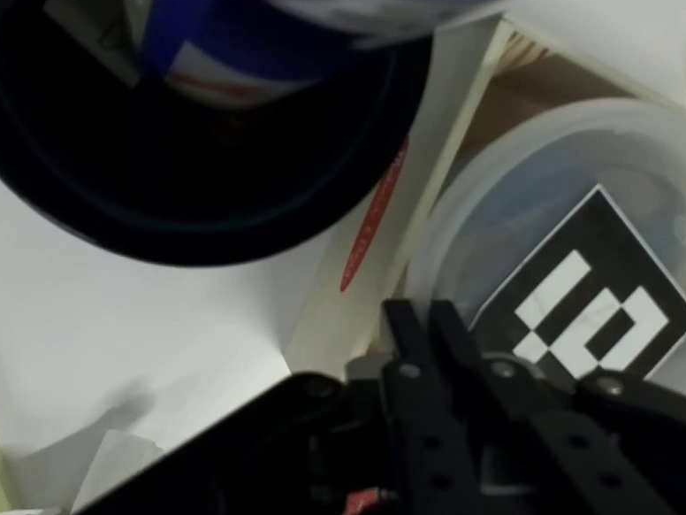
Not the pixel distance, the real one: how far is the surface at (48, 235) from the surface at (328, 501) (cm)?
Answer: ~15.1cm.
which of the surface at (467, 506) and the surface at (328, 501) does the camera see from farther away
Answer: The surface at (328, 501).
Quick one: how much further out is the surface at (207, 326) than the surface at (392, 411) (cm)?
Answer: ~13.6cm.
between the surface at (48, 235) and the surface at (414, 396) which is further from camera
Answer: The surface at (48, 235).
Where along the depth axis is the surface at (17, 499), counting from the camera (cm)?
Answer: ~23.1cm.
